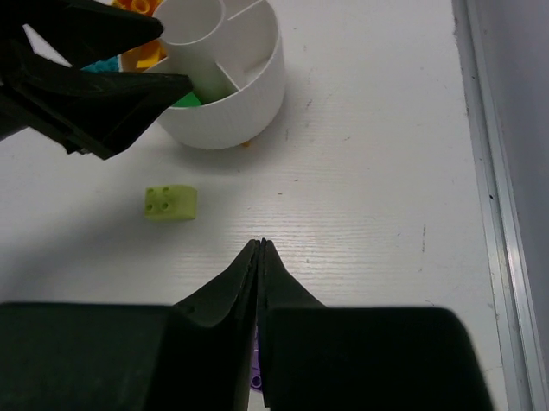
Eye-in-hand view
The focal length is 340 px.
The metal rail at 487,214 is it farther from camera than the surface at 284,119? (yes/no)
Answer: no
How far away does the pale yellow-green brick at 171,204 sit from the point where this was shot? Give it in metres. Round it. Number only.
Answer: 0.33
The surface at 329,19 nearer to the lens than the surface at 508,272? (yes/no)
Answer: no
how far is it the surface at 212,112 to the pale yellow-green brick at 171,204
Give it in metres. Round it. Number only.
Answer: 0.10
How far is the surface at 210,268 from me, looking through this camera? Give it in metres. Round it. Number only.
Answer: 0.33
